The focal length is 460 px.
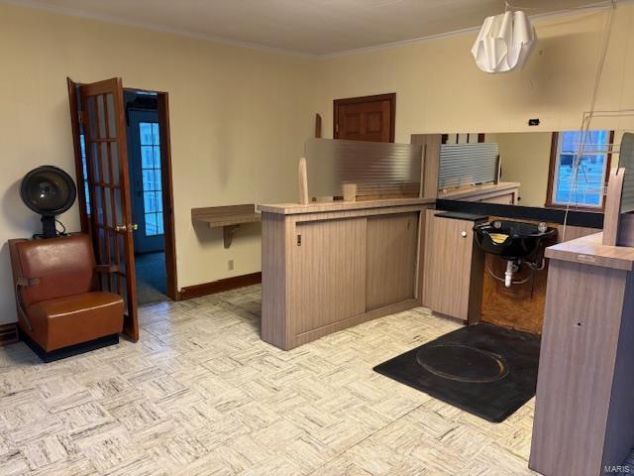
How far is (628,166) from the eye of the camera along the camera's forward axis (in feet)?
7.24

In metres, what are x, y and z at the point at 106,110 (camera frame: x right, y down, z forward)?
(-1.63, -0.99, 3.58)

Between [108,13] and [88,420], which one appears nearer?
[88,420]

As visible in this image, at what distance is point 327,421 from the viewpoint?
262 centimetres

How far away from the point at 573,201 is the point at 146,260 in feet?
17.3

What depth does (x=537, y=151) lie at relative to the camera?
3.77 metres

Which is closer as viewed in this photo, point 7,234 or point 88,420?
point 88,420

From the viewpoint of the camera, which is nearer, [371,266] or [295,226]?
[295,226]

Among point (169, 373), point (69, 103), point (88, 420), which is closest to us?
point (88, 420)

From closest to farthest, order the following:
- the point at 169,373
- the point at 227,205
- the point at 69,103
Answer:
1. the point at 169,373
2. the point at 69,103
3. the point at 227,205

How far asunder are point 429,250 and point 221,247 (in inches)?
87.6

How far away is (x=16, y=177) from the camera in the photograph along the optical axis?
361 cm

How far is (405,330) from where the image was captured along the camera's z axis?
3.96m

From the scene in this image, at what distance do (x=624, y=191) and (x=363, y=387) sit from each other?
6.06 feet

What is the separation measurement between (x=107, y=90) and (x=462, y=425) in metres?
3.33

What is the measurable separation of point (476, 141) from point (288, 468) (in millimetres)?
3221

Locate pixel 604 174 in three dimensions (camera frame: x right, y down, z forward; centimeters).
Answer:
(209, -46, 335)

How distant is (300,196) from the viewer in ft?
11.4

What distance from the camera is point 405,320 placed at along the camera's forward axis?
4.21 metres

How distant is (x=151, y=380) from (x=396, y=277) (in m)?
2.34

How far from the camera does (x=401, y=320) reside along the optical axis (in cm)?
421

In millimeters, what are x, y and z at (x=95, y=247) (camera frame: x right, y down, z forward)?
(-1944, 83, 4051)

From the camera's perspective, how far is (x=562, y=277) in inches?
80.0
